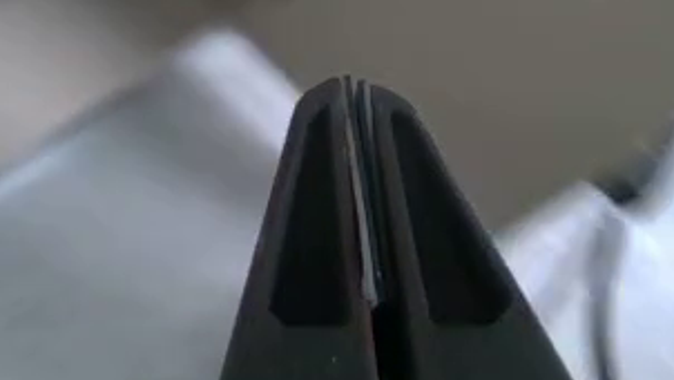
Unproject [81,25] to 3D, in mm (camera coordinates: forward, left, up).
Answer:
(710, 257, 166)

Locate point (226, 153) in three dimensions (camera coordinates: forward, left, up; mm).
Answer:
(866, 133, 45)

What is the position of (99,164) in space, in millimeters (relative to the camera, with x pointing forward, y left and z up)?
(796, 264, 29)

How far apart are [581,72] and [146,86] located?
49.8cm

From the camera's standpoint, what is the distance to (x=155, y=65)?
2.394ft

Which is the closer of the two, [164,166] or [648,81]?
[648,81]

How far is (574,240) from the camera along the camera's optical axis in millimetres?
1010

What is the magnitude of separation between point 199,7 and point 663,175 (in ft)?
2.46

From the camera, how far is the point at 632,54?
1.862ft

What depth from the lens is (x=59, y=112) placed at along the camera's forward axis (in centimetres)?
67.1

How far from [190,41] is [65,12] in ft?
0.42

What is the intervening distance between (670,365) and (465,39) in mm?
622

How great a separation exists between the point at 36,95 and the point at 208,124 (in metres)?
0.24

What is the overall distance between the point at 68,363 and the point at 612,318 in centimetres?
68.7

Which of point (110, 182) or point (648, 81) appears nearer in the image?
point (648, 81)

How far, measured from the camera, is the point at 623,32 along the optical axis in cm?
55.8

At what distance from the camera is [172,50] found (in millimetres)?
744

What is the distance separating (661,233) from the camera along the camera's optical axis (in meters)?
1.08

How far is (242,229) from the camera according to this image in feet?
2.74

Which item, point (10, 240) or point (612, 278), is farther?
point (612, 278)

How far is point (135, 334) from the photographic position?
0.75 metres
